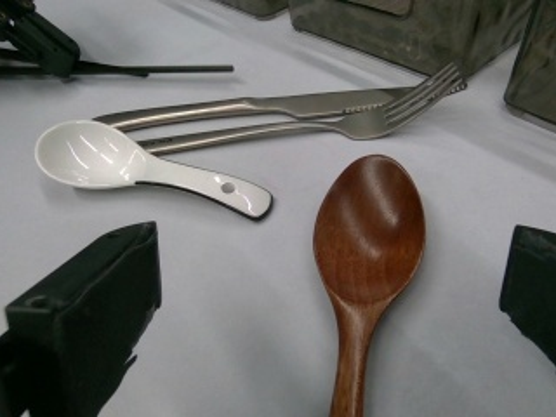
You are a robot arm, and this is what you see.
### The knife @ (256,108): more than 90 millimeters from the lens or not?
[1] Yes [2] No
1

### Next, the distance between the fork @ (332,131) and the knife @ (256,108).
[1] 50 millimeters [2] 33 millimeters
1

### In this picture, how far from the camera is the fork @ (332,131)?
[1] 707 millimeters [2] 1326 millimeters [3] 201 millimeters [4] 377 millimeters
3

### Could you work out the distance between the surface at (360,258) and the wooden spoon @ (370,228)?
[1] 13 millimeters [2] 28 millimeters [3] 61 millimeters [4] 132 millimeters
1

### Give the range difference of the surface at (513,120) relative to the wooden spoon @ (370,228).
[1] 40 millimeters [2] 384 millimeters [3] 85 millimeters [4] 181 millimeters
1

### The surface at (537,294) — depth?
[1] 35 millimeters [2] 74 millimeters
2

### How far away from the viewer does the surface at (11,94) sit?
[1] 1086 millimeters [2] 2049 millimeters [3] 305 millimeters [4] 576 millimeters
3

